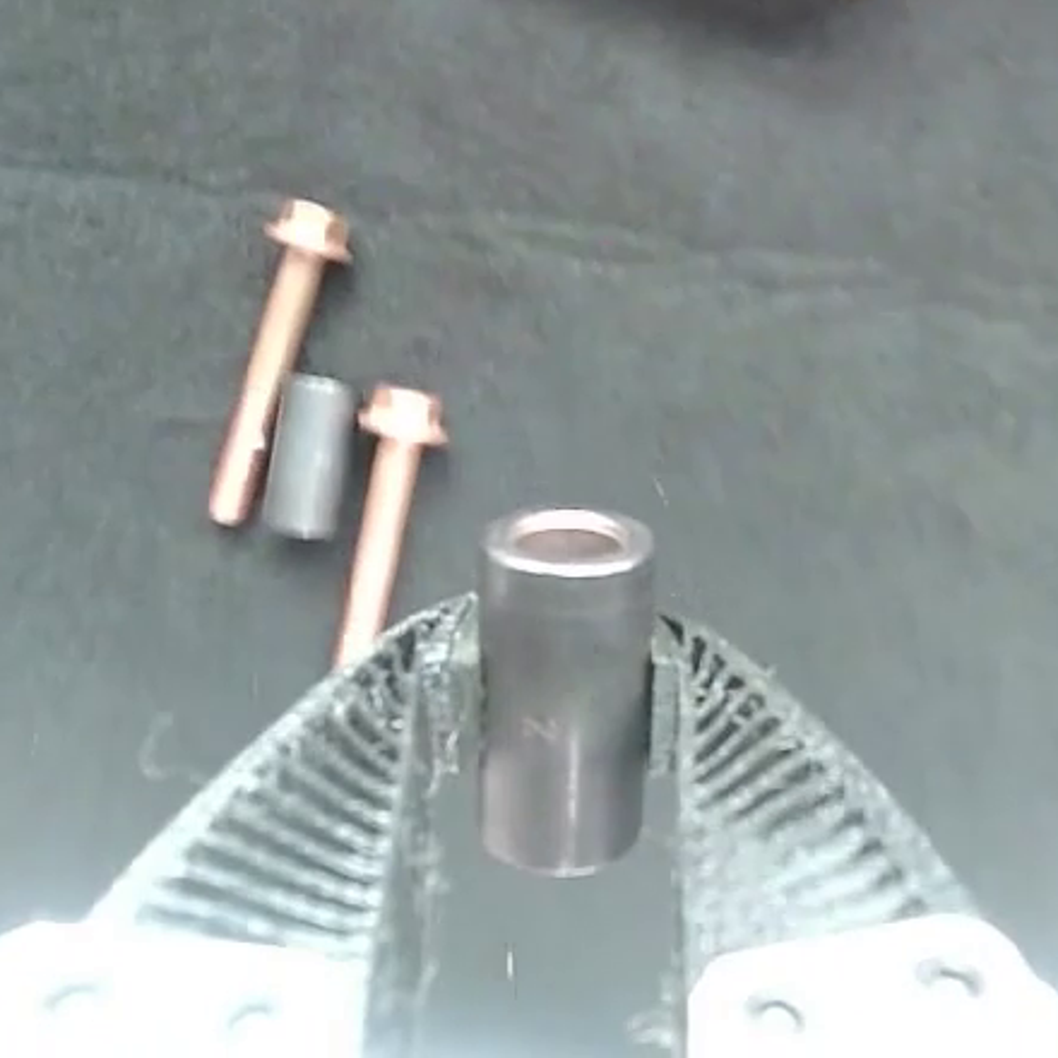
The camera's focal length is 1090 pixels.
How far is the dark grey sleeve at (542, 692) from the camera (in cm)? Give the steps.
True size: about 1.8 cm
Edge pixels: (482, 692), (650, 692)
Size in the image = 650 - 482 = 168 px
Distance from the camera = focal length * true size / size in the image = 1090 * 1.8 / 168 = 11.7 cm
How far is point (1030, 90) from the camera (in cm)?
25.4
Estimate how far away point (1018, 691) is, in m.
0.251
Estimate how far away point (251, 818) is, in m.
0.092
